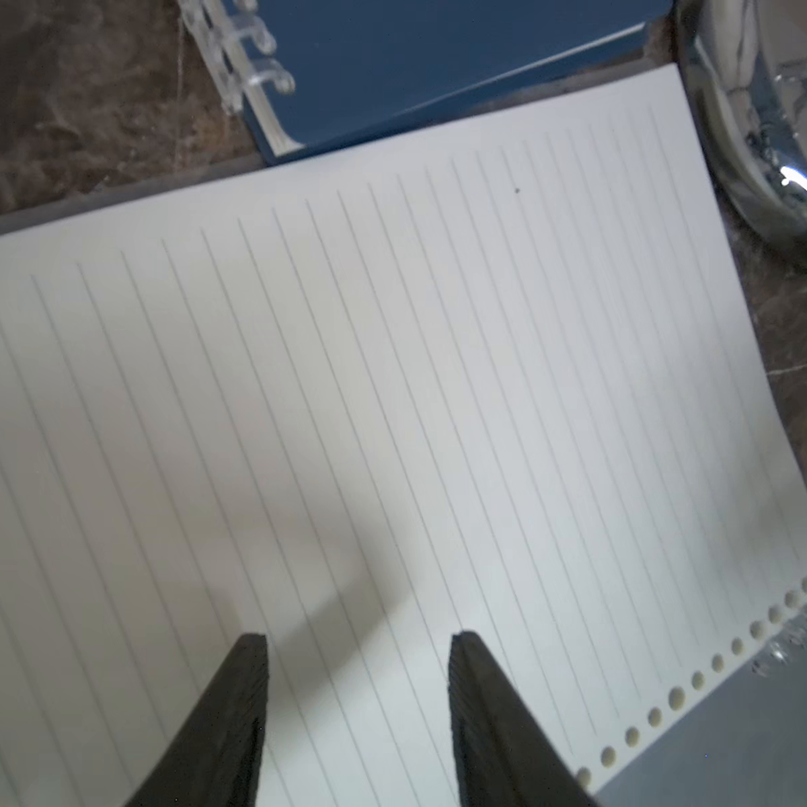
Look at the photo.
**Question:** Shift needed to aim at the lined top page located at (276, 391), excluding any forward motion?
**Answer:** Left: 2.0 centimetres, then up: 4.0 centimetres.

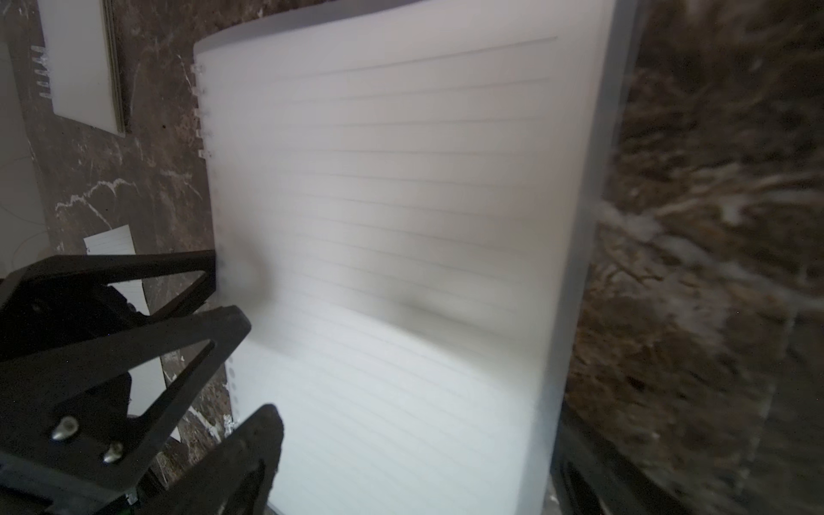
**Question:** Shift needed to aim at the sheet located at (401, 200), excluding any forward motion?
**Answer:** Left: 0.4 centimetres, then up: 5.6 centimetres.

